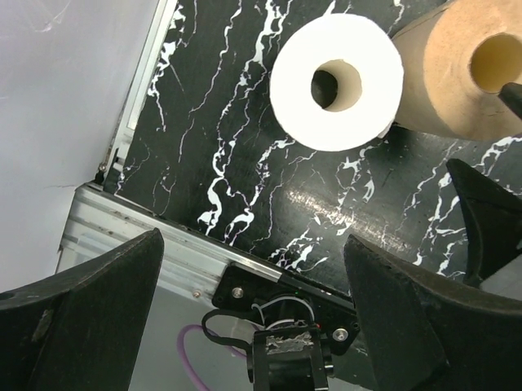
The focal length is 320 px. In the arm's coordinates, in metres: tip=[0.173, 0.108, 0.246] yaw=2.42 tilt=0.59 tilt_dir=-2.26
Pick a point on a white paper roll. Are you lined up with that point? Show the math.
White paper roll: pixel (343, 45)
Spot straight below the gripper: (259, 159)
Gap right in the picture: about 0.065 m
Gap up in the picture: about 0.105 m
Picture right, in the arm's axes = (cos(yaw), sin(yaw)) = (cos(2.42), sin(2.42)) = (-0.751, 0.661)
Picture up, in the arm's axes = (-sin(yaw), cos(yaw)) = (-0.661, -0.751)
Move = gap right * picture right + gap up * picture up = 0.065 * (-0.751, 0.661) + 0.105 * (-0.661, -0.751) = (-0.118, -0.036) m
Goal = tip + move = (0.173, 0.108) + (-0.118, -0.036) = (0.055, 0.072) m
Distance to move = sqrt((-0.118)^2 + (-0.036)^2) = 0.123 m
Lined up (within 0.02 m)? 0.123 >= 0.02, so no
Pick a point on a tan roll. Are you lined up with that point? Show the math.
Tan roll: pixel (461, 52)
Spot straight below the gripper: (259, 159)
Gap right in the picture: about 0.152 m
Gap up in the picture: about 0.099 m
Picture right, in the arm's axes = (cos(yaw), sin(yaw)) = (cos(2.42), sin(2.42)) = (-0.751, 0.661)
Picture up, in the arm's axes = (-sin(yaw), cos(yaw)) = (-0.661, -0.751)
Move = gap right * picture right + gap up * picture up = 0.152 * (-0.751, 0.661) + 0.099 * (-0.661, -0.751) = (-0.180, 0.026) m
Goal = tip + move = (0.173, 0.108) + (-0.180, 0.026) = (-0.007, 0.134) m
Distance to move = sqrt((-0.180)^2 + 0.026^2) = 0.182 m
Lined up (within 0.02 m)? 0.182 >= 0.02, so no
